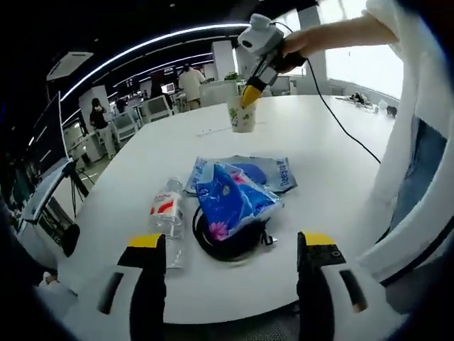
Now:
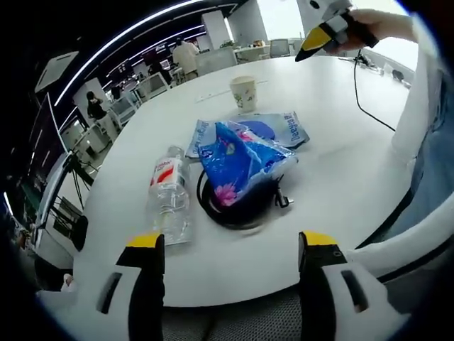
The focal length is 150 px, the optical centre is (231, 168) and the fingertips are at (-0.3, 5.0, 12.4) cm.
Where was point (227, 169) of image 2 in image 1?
[221, 208]
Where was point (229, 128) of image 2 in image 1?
[226, 170]
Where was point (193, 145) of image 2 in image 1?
[191, 180]
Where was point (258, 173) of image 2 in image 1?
[248, 216]
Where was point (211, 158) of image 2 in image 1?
[207, 196]
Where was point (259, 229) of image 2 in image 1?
[246, 262]
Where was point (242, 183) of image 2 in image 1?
[233, 222]
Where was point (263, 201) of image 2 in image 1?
[251, 239]
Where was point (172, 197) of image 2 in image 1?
[169, 227]
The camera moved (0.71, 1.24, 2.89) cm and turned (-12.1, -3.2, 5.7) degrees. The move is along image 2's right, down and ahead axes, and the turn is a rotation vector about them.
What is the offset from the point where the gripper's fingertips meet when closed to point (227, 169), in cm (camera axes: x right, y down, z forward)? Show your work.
In image 1: (221, 208)
Lens distortion: small
Corrected for the turn = (221, 208) rotated by (12.1, 3.2, -5.7) degrees = (232, 176)
Disparity in y = 176 - 169 = 7 px, too small to triangulate
Estimated depth ≈ 19.8 cm
Right of the camera = (x - centre x) · depth / focal length = (227 - 231) · 19.8 / 150 = -0.5 cm
Down from the camera = (y - centre y) · depth / focal length = (169 - 168) · 19.8 / 150 = 0.1 cm
From the fingertips = (right, down, depth) - fingertips = (-0.5, 0.1, 19.8) - (-0.3, 5.0, 12.4) = (-0.2, -4.9, 7.4) cm
Would closing now pinch that exact spot? no
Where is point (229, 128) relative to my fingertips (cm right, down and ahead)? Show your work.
In image 1: (226, 170)
Lens distortion: too large to triangulate
Estimated depth ≈ 22.1 cm
Right of the camera ≈ -0.3 cm
Down from the camera ≈ -6.1 cm
From the fingertips = (right, down, depth) - fingertips = (-0.3, -6.1, 22.1) - (-0.3, 5.0, 12.4) = (0.0, -11.1, 9.7) cm
Would closing now pinch that exact spot? no
